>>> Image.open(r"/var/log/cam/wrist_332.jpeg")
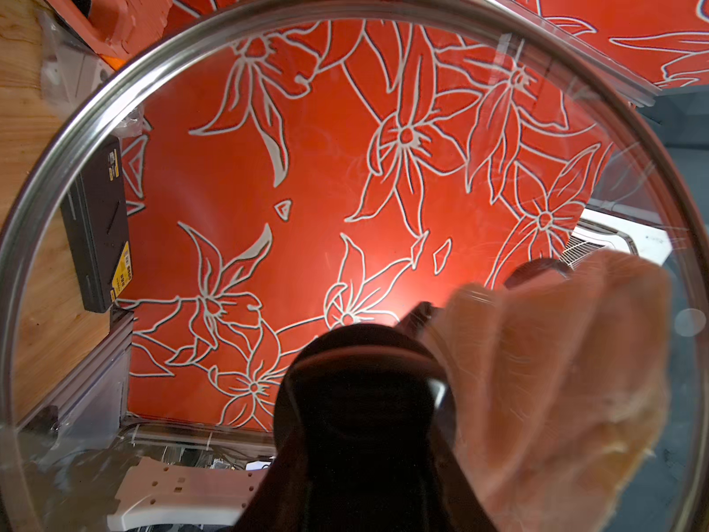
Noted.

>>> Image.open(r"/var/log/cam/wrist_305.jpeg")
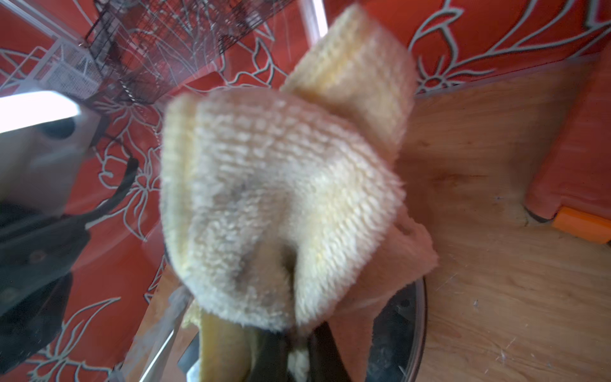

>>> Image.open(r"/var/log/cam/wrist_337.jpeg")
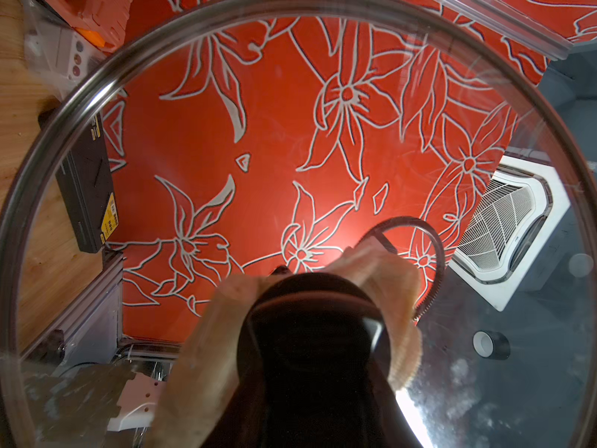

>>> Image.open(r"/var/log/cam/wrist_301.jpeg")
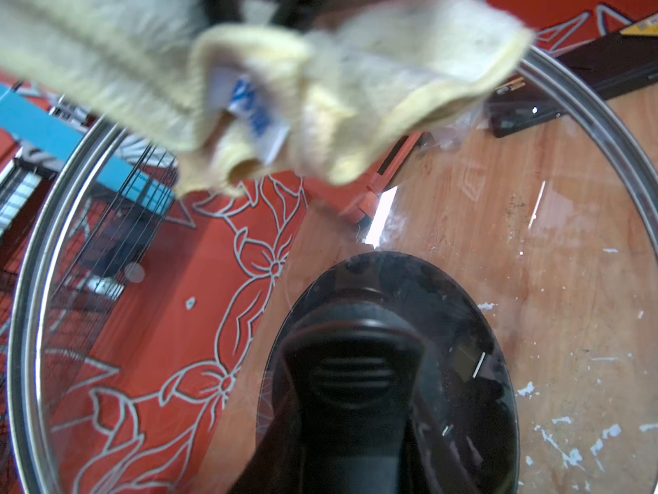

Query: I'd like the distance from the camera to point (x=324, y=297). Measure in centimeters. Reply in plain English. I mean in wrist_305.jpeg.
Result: I'd say 6.9 cm.
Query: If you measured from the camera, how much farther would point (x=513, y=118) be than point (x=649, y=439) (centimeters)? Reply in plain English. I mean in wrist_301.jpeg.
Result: It's 16.6 cm deeper.
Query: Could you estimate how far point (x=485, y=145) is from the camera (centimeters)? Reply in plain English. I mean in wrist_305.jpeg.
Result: Point (x=485, y=145) sits about 29.2 cm away.
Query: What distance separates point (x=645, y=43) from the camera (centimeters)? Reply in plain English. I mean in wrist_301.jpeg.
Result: Point (x=645, y=43) sits about 29.2 cm away.
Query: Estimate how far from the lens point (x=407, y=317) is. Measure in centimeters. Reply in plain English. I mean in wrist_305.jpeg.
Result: Roughly 19.7 cm.
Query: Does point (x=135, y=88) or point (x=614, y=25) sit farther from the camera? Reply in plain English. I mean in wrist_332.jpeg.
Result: Point (x=614, y=25) is deeper.
